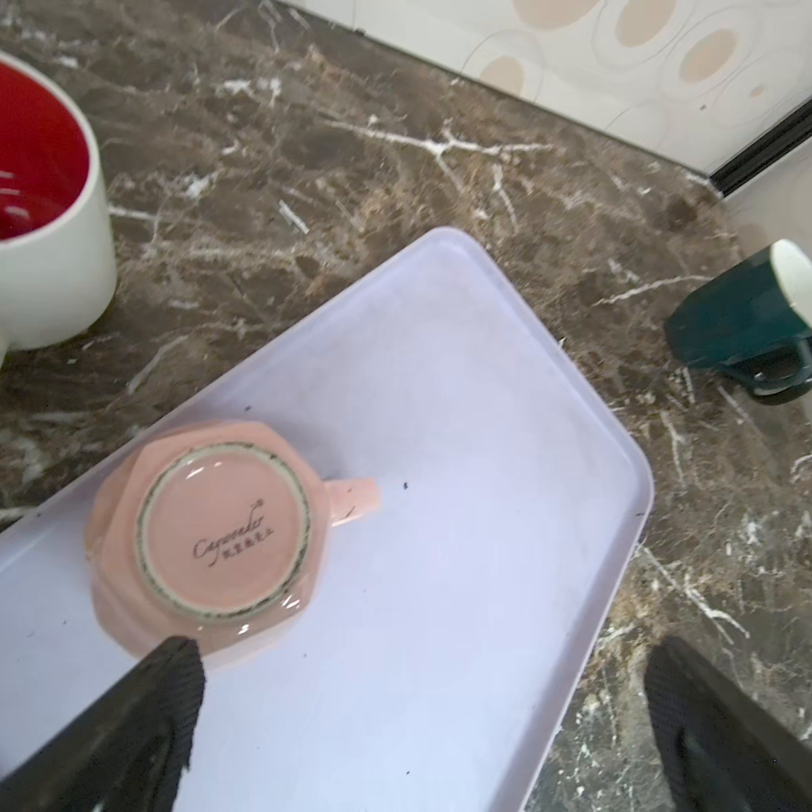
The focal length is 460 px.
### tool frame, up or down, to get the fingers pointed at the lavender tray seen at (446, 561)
down

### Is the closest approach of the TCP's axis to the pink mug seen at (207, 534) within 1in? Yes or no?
no

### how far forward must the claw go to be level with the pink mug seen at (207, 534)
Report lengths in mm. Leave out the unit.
38

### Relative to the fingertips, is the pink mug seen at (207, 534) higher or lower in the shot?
higher

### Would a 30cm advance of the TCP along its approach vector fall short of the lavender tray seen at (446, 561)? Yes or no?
no

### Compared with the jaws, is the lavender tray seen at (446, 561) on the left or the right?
right

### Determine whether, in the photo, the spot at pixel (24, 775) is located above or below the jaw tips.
below

